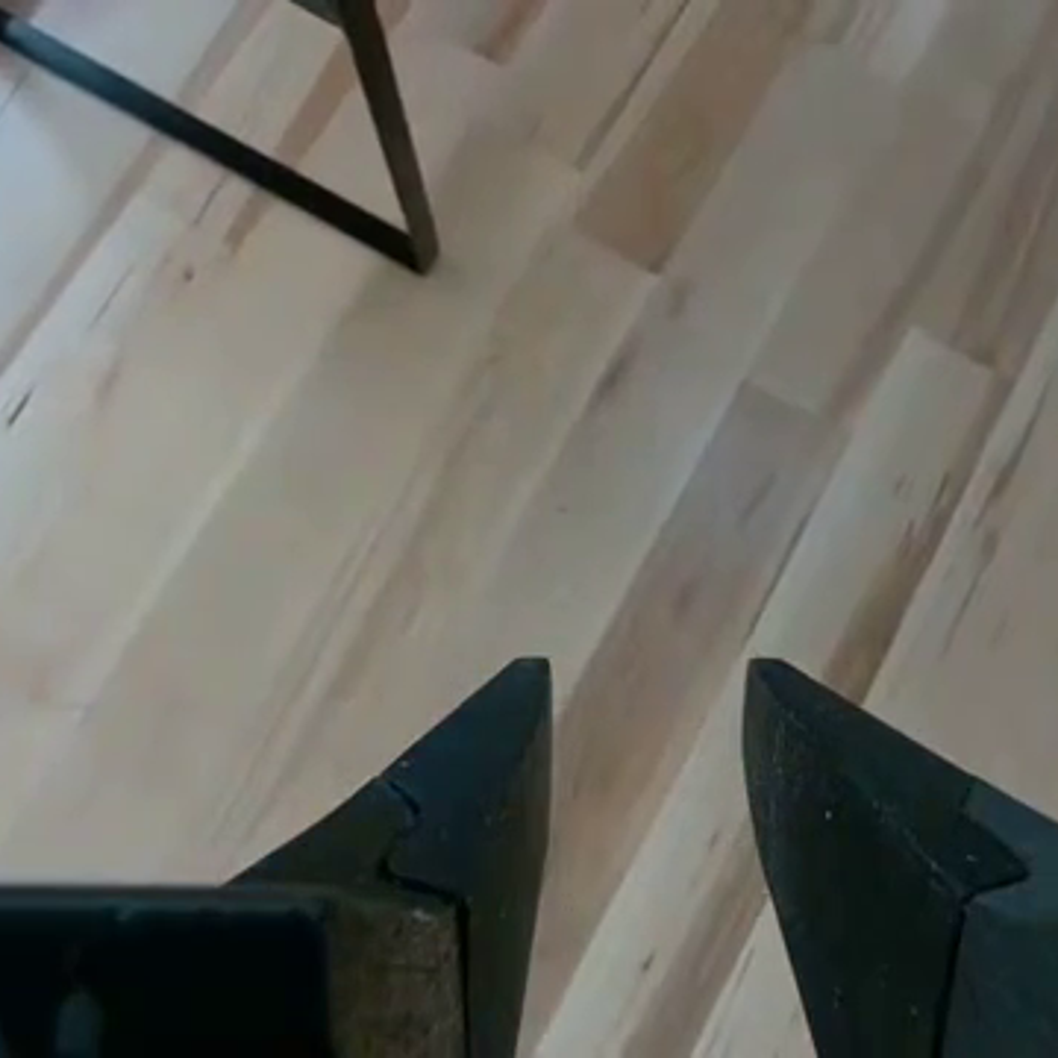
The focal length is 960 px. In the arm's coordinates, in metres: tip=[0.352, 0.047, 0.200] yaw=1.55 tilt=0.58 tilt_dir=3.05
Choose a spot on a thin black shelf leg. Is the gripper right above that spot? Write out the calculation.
Thin black shelf leg: pixel (398, 177)
Where the gripper would land: (576, 742)
Offset right in the picture ≈ -0.054 m
Offset up in the picture ≈ 0.155 m
Picture right, in the arm's axes = (cos(yaw), sin(yaw)) = (cos(1.55), sin(1.55)) = (0.021, 1.000)
Picture up, in the arm's axes = (-sin(yaw), cos(yaw)) = (-1.000, 0.021)
Move = offset right × picture right + offset up × picture up = -0.054 × (0.021, 1.000) + 0.155 × (-1.000, 0.021) = (-0.156, -0.051) m
Target = tip + move = (0.352, 0.047) + (-0.156, -0.051) = (0.196, -0.004) m
Length of the move = √((-0.156)² + (-0.051)²) = 0.164 m
Lined up (within 0.02 m)? 0.164 ≥ 0.02, so no
